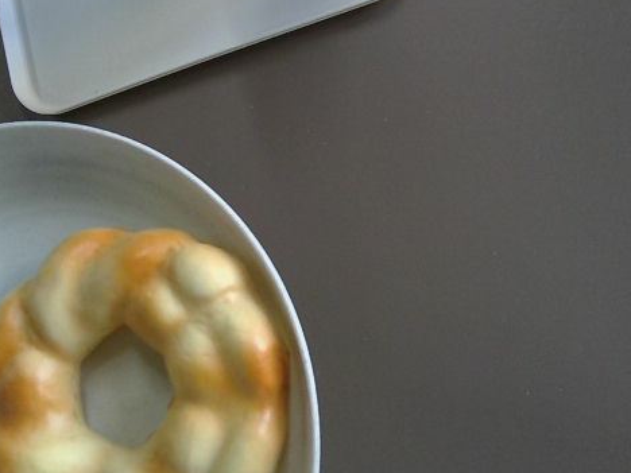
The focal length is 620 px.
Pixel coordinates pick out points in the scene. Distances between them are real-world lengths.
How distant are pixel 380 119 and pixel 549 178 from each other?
0.110 m

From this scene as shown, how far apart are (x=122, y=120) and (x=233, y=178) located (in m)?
0.099

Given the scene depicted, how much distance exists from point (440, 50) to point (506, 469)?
0.263 m

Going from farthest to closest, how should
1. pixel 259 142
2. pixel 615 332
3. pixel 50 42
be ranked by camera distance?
pixel 50 42 > pixel 259 142 > pixel 615 332

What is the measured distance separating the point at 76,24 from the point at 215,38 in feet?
0.374

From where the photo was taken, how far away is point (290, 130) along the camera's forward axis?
42.3cm

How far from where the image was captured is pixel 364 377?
406mm

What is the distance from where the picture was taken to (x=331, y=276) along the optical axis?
0.413 m

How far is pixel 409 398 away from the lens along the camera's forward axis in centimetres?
40.0

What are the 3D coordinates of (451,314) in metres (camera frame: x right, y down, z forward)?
(0.084, 0.049, 0.397)

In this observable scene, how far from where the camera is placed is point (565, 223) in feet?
1.265

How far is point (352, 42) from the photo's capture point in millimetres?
417

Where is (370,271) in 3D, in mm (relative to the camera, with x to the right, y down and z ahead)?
(35, 23, 408)

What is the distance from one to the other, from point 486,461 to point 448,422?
3.1cm

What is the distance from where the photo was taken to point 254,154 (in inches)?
16.83

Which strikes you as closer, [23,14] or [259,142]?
[259,142]

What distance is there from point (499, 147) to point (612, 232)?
0.270ft

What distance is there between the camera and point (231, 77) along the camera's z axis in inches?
17.06

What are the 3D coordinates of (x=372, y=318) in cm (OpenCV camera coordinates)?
(3.7, 5.3, 40.6)

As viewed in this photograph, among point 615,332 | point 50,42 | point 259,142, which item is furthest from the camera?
point 50,42

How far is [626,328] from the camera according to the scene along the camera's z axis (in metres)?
0.377

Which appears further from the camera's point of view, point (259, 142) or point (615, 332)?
point (259, 142)

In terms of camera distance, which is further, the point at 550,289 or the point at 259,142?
the point at 259,142
